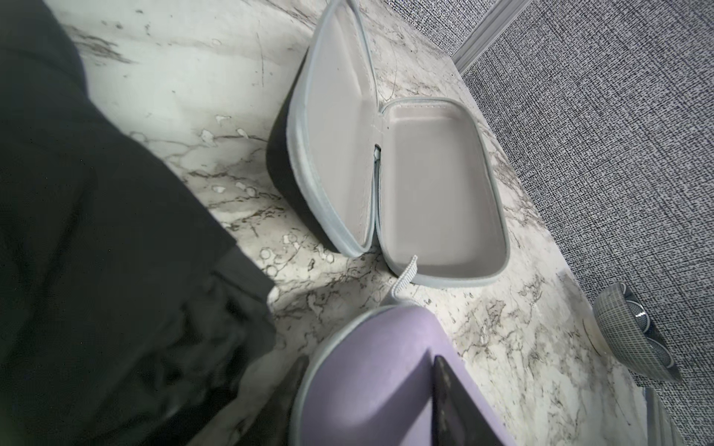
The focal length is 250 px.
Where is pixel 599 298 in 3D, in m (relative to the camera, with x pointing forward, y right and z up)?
(0.343, 0.322, -0.091)

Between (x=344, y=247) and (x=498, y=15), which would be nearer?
(x=344, y=247)

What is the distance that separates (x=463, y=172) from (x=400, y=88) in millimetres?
154

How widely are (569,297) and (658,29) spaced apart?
448 millimetres

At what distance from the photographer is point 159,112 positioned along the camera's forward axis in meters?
0.109

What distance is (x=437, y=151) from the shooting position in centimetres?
21.1

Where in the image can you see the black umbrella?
[115,231]

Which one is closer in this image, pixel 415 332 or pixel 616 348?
pixel 415 332

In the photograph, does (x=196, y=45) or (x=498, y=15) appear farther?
(x=498, y=15)

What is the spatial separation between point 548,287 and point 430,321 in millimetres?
306

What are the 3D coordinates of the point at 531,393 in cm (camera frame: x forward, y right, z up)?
(20.0, 13.4, -12.5)

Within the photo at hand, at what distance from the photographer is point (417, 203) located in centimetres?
18.3

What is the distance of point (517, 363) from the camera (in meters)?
0.203

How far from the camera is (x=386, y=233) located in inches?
6.48

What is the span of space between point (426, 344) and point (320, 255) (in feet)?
0.210

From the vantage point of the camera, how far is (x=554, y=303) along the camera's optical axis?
0.310m

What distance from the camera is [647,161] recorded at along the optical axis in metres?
0.424

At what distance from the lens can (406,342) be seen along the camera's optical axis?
0.085 metres
